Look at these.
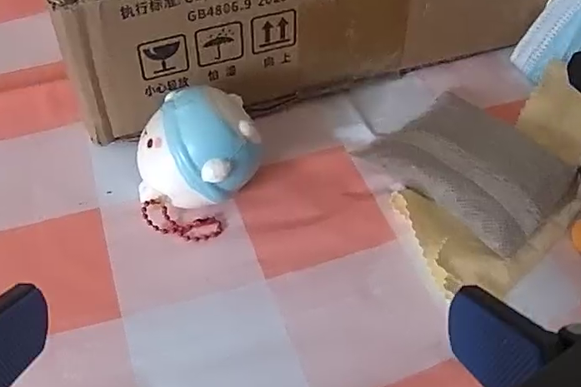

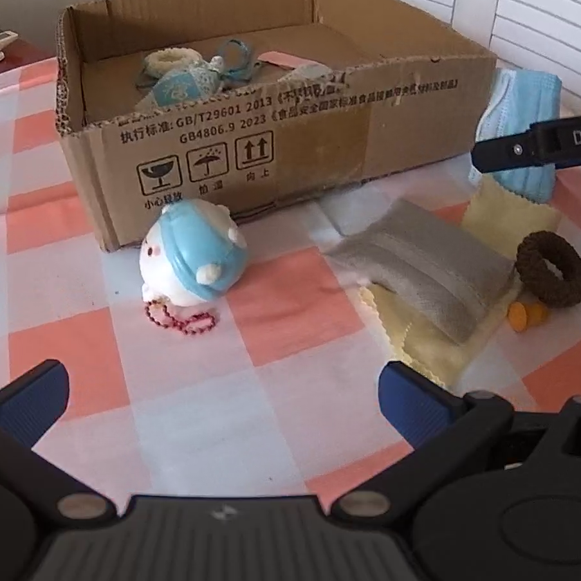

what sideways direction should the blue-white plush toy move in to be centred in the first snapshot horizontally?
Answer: right
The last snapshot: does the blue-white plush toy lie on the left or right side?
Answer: left
